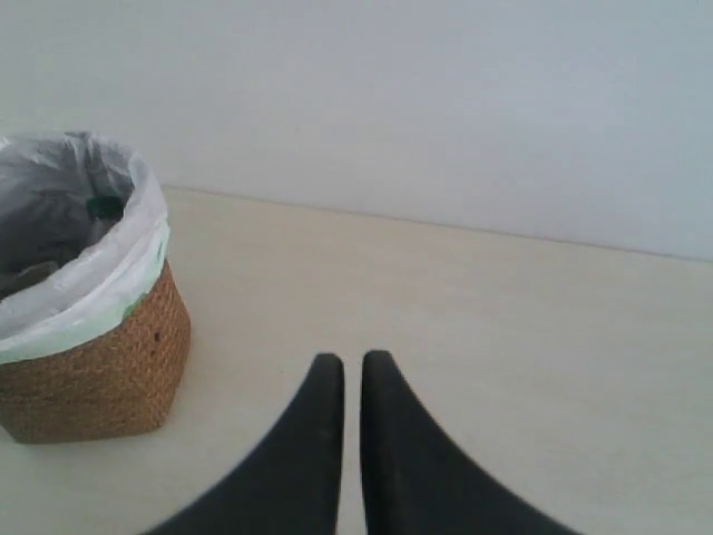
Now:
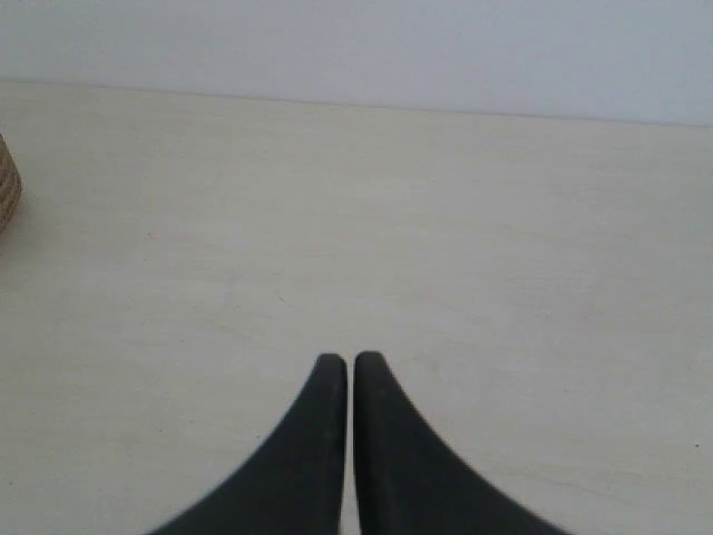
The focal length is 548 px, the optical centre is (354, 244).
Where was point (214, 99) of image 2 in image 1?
[323, 221]
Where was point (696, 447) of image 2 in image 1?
out of view
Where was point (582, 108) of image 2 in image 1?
[638, 247]
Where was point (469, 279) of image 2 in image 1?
[520, 441]
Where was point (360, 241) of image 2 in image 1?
[438, 394]
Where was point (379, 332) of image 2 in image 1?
hidden
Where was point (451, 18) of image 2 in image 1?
[522, 179]
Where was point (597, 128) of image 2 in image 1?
[650, 268]
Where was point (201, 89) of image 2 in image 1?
[313, 210]
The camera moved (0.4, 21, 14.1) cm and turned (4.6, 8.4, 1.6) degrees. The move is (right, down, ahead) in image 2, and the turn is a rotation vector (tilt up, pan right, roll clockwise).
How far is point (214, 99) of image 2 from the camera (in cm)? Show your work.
Match in image 1: (323, 221)
Lens distortion: small
Without the rotation = (323, 221) rotated by (-4.6, -8.4, -1.6) degrees = (241, 267)
Parallax in y = 267 - 99 = 168 px
Pixels from centre = 267 - 244 = 23 px
Depth = (focal length · move down - pixels from centre · move ahead) / parallax = (548 · 21 - 23 · 14.1) / 168 = (11508 - 324.3) / 168 = 11183.7 / 168 = 66.6 cm
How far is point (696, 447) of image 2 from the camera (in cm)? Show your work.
Match in image 1: out of view, so can't triangulate
Depth ≈ 30.3 cm
